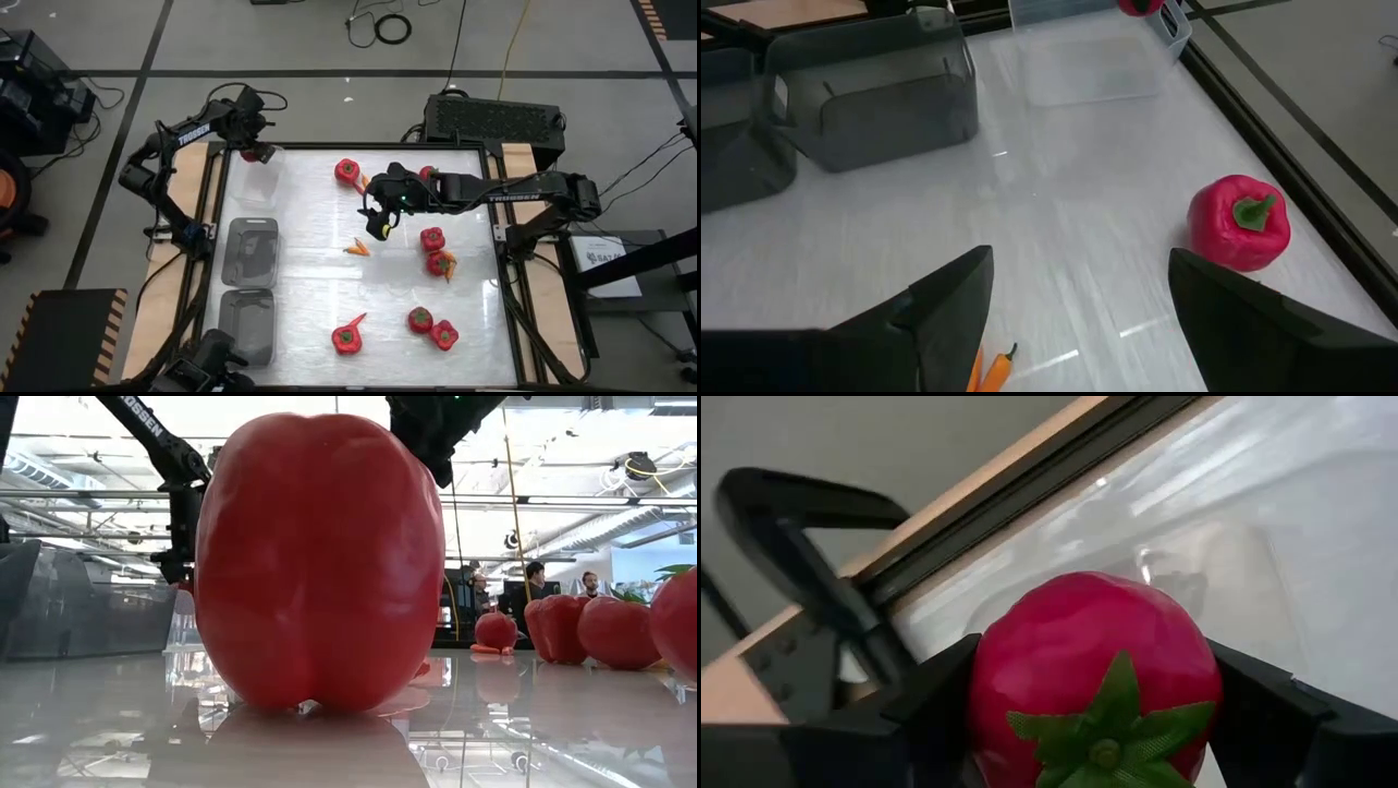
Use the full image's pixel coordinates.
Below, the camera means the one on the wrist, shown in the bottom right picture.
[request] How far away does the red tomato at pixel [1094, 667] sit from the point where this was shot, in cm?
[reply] roughly 7.0 centimeters
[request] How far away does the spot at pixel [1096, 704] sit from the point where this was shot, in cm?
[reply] roughly 6.8 centimeters
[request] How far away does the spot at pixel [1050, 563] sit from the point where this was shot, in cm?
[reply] roughly 18.0 centimeters
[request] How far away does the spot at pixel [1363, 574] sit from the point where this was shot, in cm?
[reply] roughly 16.2 centimeters
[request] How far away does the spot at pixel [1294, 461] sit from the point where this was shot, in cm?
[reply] roughly 15.8 centimeters
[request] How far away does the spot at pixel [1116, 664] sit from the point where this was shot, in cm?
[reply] roughly 6.9 centimeters
